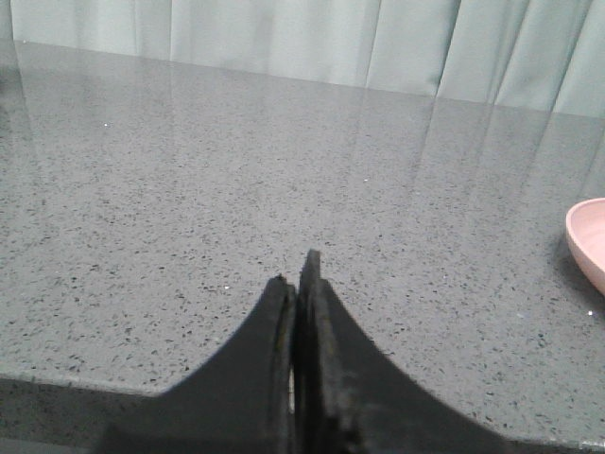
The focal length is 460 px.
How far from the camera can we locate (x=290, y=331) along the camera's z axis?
0.11 metres

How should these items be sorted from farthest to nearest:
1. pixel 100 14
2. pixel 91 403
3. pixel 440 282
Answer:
pixel 100 14
pixel 440 282
pixel 91 403

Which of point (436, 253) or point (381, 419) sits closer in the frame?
point (381, 419)

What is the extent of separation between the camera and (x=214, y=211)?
322 mm

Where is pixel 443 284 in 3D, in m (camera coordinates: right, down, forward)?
(0.083, 0.046, 0.274)

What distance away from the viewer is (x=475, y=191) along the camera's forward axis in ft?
1.34

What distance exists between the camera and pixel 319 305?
10.2 centimetres

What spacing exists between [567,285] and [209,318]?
0.713 feet

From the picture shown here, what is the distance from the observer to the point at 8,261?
0.25 metres

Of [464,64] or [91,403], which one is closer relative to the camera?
[91,403]

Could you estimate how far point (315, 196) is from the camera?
364mm

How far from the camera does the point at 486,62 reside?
28.73 inches

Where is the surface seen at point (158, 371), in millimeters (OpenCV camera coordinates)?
(-60, 69, 194)

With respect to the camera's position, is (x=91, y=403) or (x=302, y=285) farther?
(x=91, y=403)

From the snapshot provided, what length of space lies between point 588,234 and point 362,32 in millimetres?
494

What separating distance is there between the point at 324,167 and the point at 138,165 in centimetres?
15.9

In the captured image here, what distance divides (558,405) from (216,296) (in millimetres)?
164

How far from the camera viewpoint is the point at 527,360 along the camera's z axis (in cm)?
22.4

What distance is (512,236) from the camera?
1.111ft

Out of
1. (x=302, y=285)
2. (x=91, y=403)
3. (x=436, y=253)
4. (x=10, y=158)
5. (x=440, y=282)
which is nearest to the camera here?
(x=302, y=285)

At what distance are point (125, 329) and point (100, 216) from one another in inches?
4.39

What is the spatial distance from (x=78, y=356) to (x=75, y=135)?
0.28 meters

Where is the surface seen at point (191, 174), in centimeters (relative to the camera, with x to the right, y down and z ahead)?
(-9.0, -2.5, 37.3)
